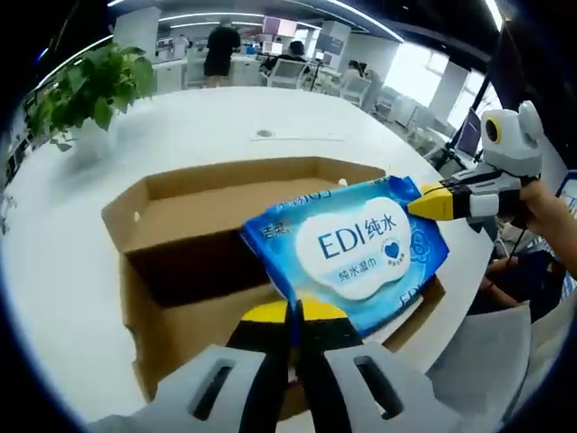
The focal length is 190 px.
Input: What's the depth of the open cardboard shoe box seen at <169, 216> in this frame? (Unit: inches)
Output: Roughly 7.1 in.
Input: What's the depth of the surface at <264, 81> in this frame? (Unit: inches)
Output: Roughly 85.8 in.
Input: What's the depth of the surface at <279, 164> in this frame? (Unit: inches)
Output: Roughly 12.5 in.
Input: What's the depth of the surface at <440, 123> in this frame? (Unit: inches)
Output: Roughly 117.3 in.
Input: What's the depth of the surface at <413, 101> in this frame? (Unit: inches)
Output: Roughly 133.2 in.
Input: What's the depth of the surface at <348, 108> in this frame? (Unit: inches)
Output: Roughly 34.5 in.
